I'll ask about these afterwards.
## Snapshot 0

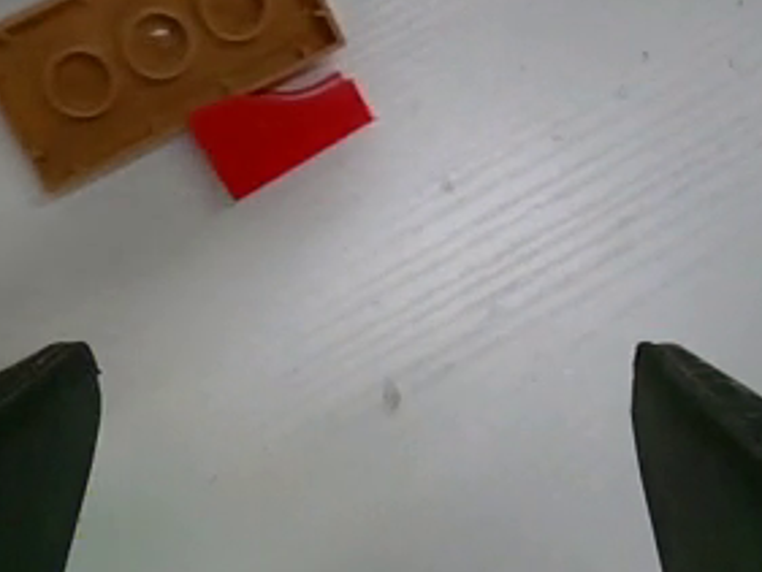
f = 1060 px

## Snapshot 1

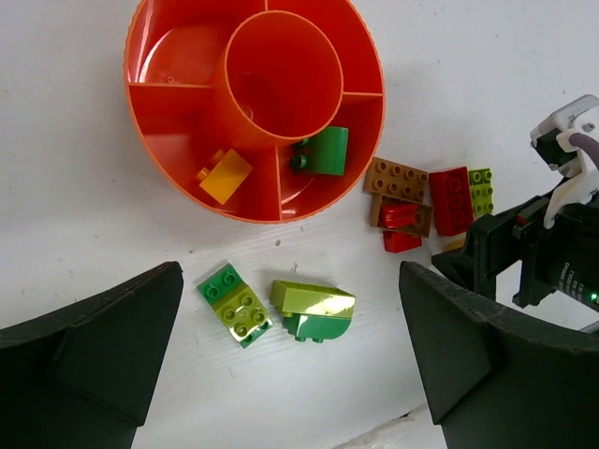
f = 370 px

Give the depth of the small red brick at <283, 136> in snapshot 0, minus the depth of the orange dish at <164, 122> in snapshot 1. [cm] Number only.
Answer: -4.3
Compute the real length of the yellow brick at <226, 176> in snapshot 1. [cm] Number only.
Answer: 3.1
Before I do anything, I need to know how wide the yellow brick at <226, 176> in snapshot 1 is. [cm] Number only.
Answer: 1.9
